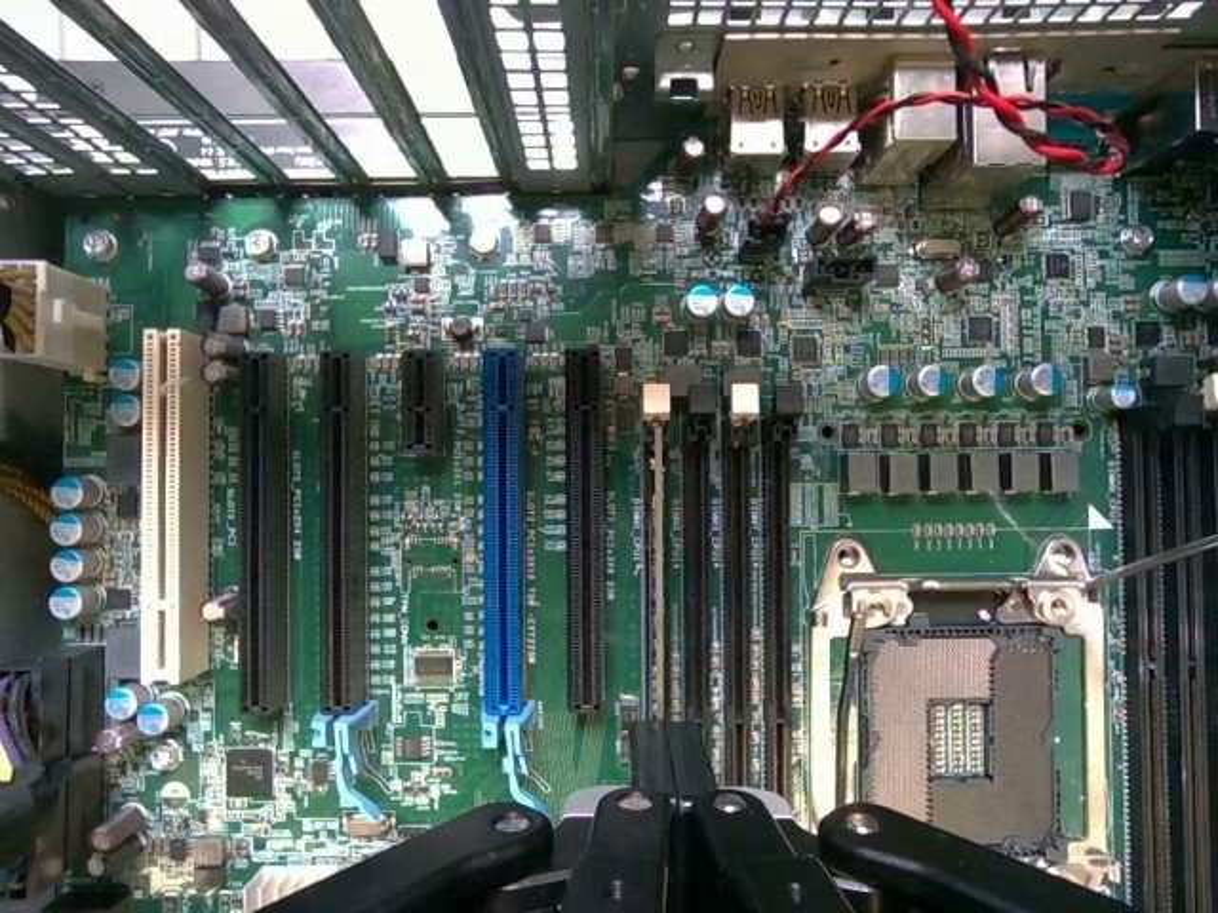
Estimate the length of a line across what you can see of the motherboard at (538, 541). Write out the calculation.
Physical span ~ 26.6 cm
Endpoints: (72, 550), (1118, 532)
Span in pixels = sqrt((1118 - 72)**2 + (550 - 532)**2) = 1046 px
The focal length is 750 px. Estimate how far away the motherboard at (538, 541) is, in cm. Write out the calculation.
Distance = focal length * physical span / span in pixels = 750 * 26.6 / 1046 = 19.1 cm
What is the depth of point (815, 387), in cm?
19.4
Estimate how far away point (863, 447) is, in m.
0.19
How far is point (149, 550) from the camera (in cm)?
17.8
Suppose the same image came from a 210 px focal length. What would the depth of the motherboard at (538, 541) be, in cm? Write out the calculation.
Distance = focal length * physical span / span in pixels = 210 * 26.6 / 1046 = 5.3 cm
